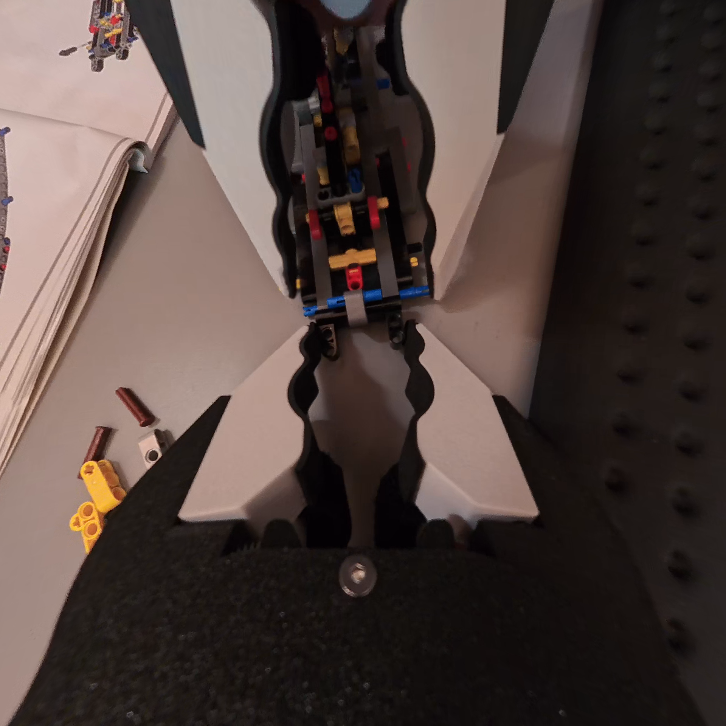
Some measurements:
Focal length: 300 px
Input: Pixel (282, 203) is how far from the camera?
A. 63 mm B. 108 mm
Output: B
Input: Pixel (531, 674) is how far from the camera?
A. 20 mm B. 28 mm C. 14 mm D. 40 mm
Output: D
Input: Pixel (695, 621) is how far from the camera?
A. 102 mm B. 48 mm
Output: A
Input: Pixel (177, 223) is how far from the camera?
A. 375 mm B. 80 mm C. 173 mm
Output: C
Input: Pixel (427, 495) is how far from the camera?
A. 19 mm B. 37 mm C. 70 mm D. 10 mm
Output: C
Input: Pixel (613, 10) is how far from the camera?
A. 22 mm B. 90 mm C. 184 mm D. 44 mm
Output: C
